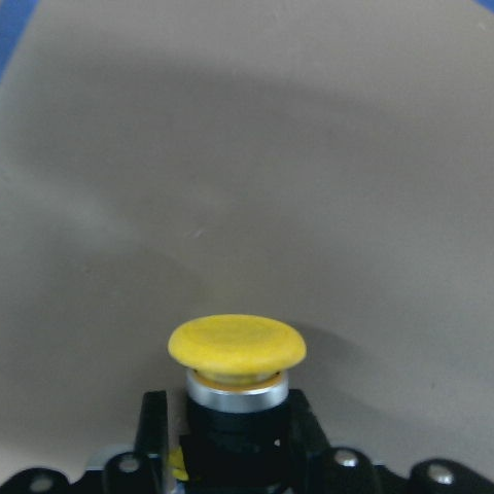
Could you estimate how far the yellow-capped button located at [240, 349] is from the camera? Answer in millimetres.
130 millimetres.
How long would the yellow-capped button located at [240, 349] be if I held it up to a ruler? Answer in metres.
0.039 metres.
